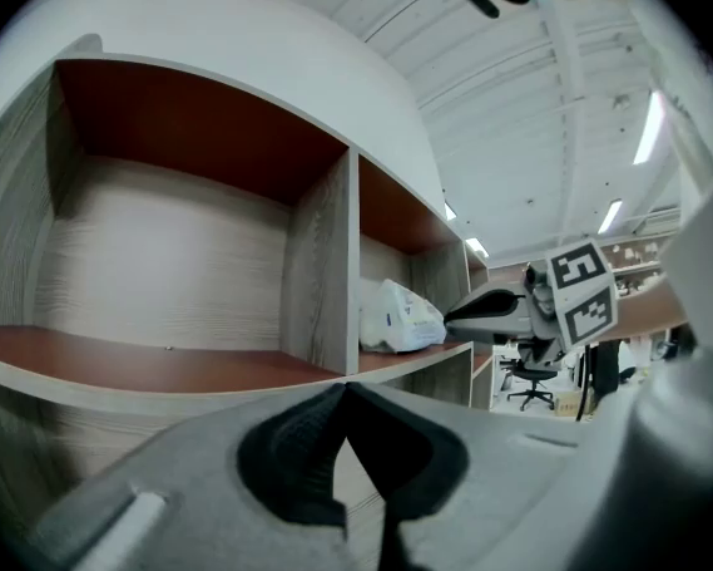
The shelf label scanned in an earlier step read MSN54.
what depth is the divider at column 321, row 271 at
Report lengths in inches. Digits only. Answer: 6.4
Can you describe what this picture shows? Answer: A wide-angle view shows a wood-grain shelf unit with reddish-brown surfaces, a white package in one compartment, a gripper with black-and-white markers beside it, and a bright room with a white ceiling.
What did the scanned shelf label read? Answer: The scanned shelf label read MSN54.
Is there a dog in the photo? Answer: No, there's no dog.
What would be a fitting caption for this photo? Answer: A gripper reaches toward a white package in a wooden shelving unit.
